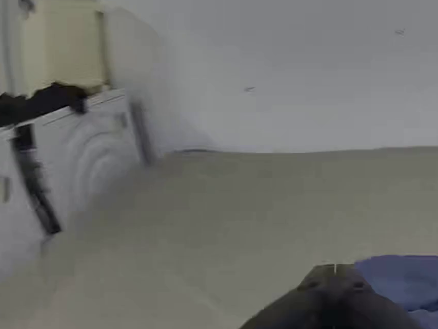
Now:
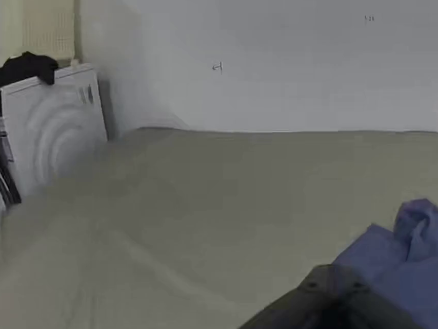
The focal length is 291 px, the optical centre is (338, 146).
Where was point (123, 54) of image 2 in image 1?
[154, 78]
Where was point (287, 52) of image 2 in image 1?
[321, 71]
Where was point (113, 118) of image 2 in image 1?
[148, 142]
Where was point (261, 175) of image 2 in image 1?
[307, 201]
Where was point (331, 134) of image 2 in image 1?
[370, 153]
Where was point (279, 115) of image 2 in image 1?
[316, 135]
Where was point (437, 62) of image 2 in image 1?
out of view
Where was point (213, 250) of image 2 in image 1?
[269, 285]
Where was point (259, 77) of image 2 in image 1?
[294, 98]
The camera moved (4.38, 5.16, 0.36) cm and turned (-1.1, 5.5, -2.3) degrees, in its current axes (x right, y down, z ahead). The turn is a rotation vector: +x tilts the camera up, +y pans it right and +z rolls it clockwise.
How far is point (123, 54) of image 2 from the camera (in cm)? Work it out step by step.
In image 1: (154, 78)
Lens distortion: too large to triangulate
Depth by eye: about 110.6 cm
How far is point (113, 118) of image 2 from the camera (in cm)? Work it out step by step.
In image 1: (148, 142)
Lens distortion: too large to triangulate
Depth by eye: about 121.0 cm
